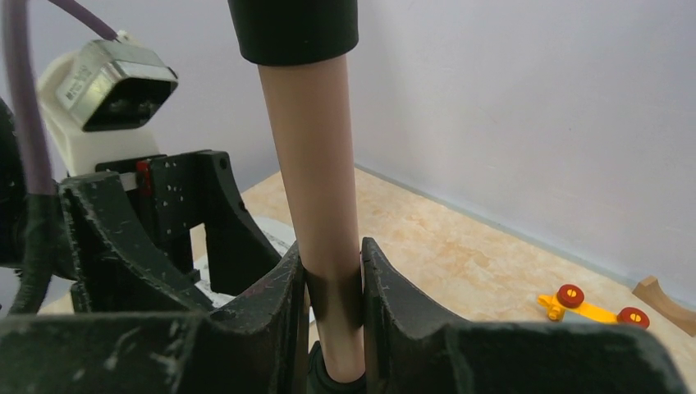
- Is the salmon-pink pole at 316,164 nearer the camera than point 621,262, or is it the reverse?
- the salmon-pink pole at 316,164
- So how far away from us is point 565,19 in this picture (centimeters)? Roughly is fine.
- 43cm
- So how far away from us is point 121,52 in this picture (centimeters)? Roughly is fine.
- 17cm
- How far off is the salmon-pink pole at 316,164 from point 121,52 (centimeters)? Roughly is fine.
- 15cm
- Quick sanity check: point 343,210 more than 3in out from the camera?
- yes
